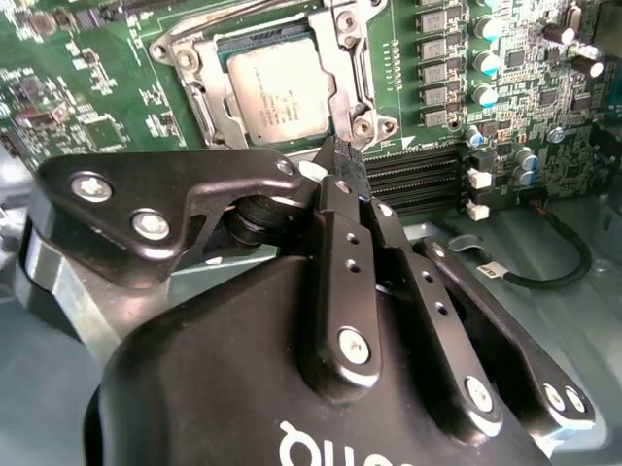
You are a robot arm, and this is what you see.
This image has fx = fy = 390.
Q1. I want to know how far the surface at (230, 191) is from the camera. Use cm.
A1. 9.8 cm.

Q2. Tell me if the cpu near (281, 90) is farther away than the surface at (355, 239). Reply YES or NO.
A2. YES.

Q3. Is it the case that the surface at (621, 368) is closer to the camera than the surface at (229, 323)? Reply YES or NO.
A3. NO.

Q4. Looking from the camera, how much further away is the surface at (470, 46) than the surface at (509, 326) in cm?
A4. 6.6 cm.

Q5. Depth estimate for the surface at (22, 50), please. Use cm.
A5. 17.1 cm.

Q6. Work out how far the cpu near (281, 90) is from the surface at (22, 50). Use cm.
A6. 11.7 cm.

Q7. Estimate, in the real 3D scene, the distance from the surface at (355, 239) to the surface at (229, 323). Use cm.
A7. 4.3 cm.

